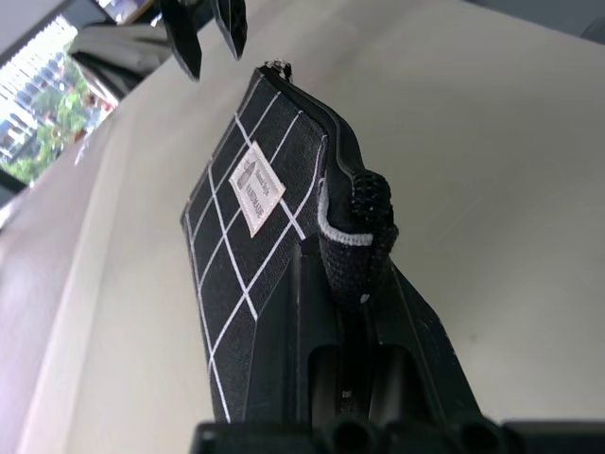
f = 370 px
Given the spot at [319, 292] and the spot at [241, 151], return the one farther from the camera.
(A) the spot at [241, 151]
(B) the spot at [319, 292]
A
What's the depth to the spot at [304, 307]?
(A) 125 millimeters
(B) 34 millimeters
(C) 66 millimeters
(D) 238 millimeters
C
Camera distance of the spot at [351, 311]?
(A) 20 millimeters
(B) 68 millimeters
(C) 37 millimeters
(D) 127 millimeters
B
How far apart, point to point, are the spot at [304, 307] and the spot at [241, 151]?
(A) 133 millimeters
(B) 215 millimeters
A
is the spot at [364, 267] nearer to camera compared to the spot at [117, 248]
(A) No
(B) Yes
B
